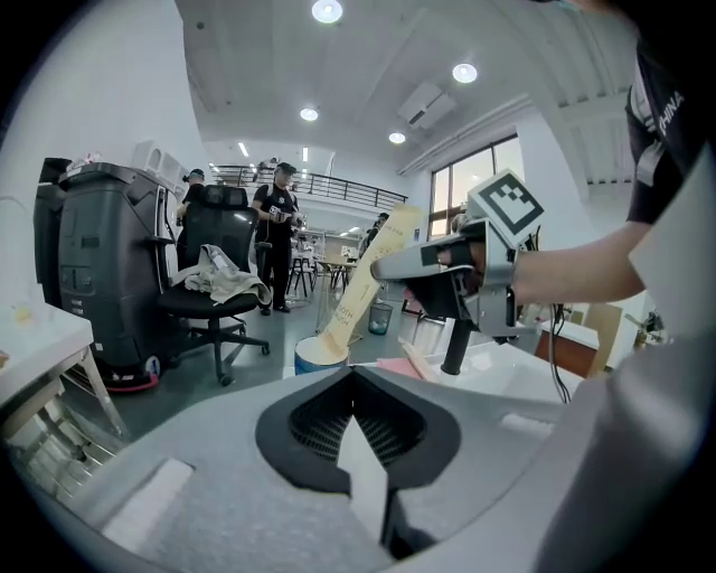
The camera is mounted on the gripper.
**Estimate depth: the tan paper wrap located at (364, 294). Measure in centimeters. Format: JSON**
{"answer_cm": 20}

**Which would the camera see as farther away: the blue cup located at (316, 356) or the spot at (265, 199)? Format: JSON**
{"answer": "spot at (265, 199)"}

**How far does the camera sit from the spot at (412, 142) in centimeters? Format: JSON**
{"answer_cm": 464}

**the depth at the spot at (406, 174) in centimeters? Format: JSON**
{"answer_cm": 554}

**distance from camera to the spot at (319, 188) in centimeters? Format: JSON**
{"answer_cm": 522}

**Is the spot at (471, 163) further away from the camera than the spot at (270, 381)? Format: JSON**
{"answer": true}

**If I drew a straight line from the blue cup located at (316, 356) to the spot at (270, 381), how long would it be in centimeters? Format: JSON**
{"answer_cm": 86}

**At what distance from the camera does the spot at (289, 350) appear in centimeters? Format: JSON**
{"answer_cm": 113}

